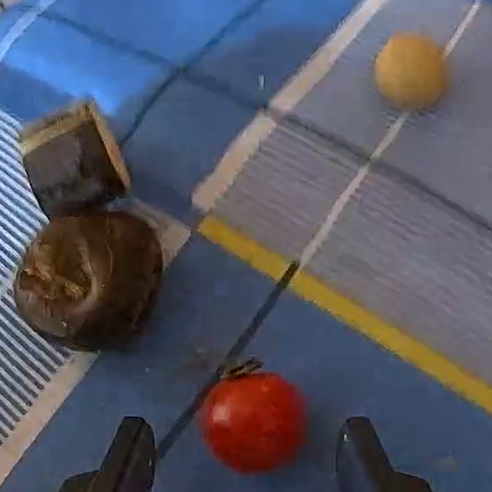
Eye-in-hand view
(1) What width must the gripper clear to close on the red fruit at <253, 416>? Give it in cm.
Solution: 2.6 cm
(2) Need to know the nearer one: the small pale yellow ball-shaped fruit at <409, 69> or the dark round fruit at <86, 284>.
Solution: the dark round fruit
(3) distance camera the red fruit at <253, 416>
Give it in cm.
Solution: 12.1 cm
